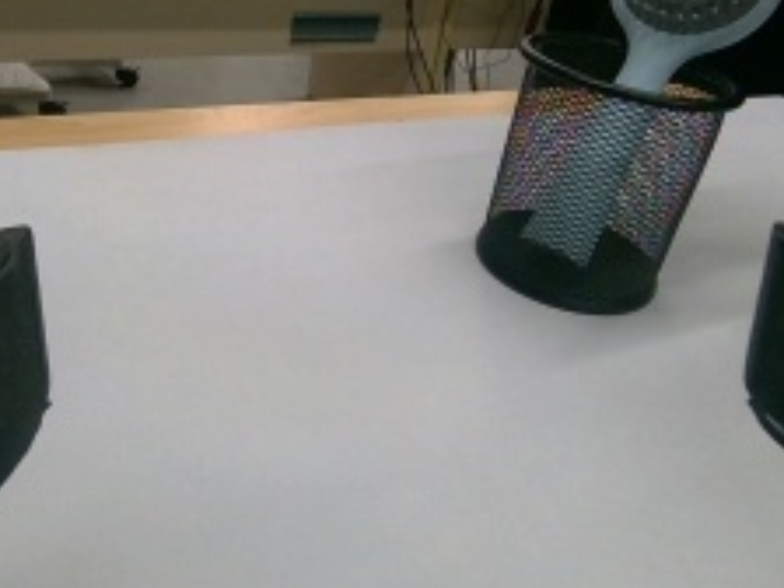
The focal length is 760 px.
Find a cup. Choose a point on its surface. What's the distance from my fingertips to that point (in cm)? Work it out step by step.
Where the fingertips would meet: pixel (377, 260), depth ≈ 11.4 cm
Cup: pixel (607, 148), depth ≈ 29.2 cm
Forward = object depth - fingertip depth = 29.2 - 11.4 = 17.8 cm
Right of the fingertips ≈ 10.4 cm
Down from the fingertips ≈ -3.1 cm
Distance = √(forward² + right² + down²) = √(17.8² + 10.4² + (-3.1)²) = 20.8 cm
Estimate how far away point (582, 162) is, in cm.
29.9
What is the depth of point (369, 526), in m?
0.211
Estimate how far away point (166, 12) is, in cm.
145.4
